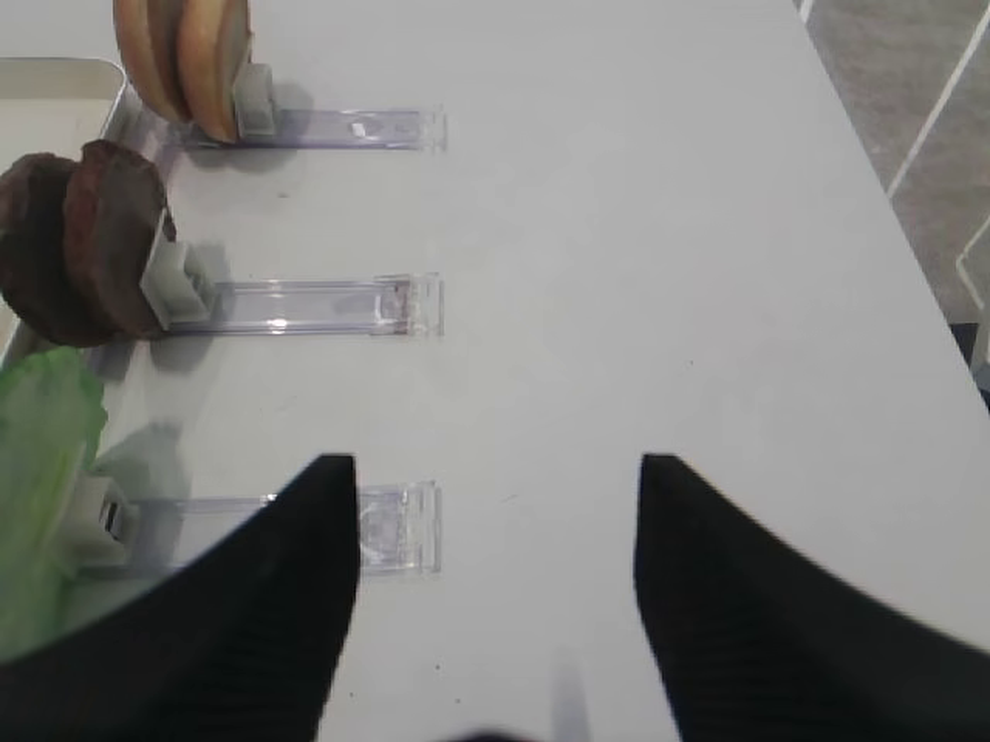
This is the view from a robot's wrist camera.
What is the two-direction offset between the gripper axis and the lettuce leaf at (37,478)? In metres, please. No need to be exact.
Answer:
Aligning the claw with the lettuce leaf at (37,478) in the gripper's frame takes 0.16 metres left and 0.08 metres down.
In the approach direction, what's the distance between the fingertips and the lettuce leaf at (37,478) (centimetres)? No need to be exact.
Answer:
13 centimetres along the approach axis.
